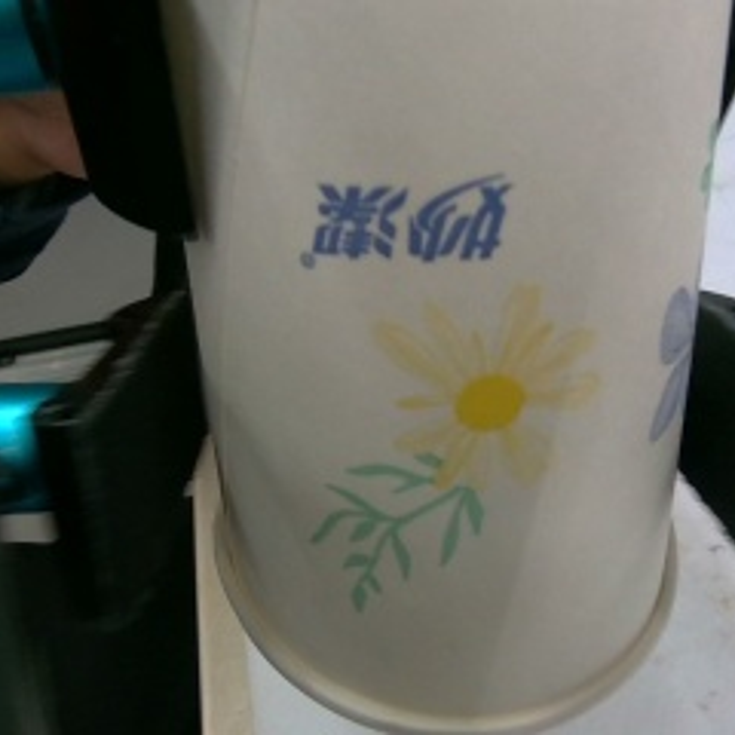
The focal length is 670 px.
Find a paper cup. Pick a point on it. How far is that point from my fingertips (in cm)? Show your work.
Where the fingertips would meet: pixel (428, 405), depth ≈ 11.2 cm
Paper cup: pixel (451, 145), depth ≈ 6.4 cm
Forward = object depth - fingertip depth = 6.4 - 11.2 = -4.8 cm
Right of the fingertips ≈ -0.2 cm
Down from the fingertips ≈ -2.8 cm
Distance = sqrt(forward^2 + right^2 + down^2) = sqrt((-4.8)^2 + (-0.2)^2 + (-2.8)^2) = 5.6 cm
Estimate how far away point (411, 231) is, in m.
0.07
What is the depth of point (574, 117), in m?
0.06
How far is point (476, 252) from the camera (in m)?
0.07
